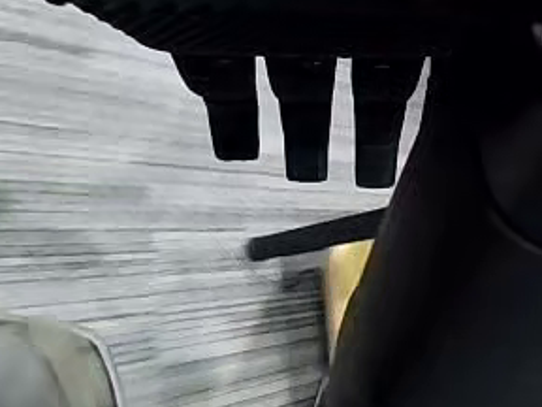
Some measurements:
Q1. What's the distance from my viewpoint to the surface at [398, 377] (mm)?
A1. About 78 millimeters.

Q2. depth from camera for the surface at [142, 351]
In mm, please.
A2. About 505 millimeters.

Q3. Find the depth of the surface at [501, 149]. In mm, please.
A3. About 56 millimeters.

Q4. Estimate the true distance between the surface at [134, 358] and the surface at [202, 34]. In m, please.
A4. About 0.463 meters.

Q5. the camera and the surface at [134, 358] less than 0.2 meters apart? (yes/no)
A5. No.

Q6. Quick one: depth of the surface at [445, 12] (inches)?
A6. About 2.4 inches.

